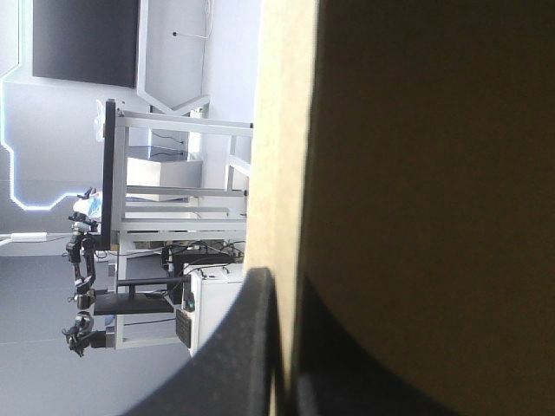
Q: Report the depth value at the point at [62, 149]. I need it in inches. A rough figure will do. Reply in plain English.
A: Looking through the camera, the point at [62, 149] is about 170 inches away.
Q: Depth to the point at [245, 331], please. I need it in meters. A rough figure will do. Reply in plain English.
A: From where the picture was taken, the point at [245, 331] is about 0.08 meters away.
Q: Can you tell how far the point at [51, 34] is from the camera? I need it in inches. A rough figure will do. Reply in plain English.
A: Measured from the camera, the point at [51, 34] is 162 inches away.
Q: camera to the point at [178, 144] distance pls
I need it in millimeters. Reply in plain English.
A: Measured from the camera, the point at [178, 144] is 4056 millimeters away.
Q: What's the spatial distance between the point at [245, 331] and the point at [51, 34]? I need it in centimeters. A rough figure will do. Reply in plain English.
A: The estimated distance from the point at [51, 34] to the point at [245, 331] is 479 centimeters.
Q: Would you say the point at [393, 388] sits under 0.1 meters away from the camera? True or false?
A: true
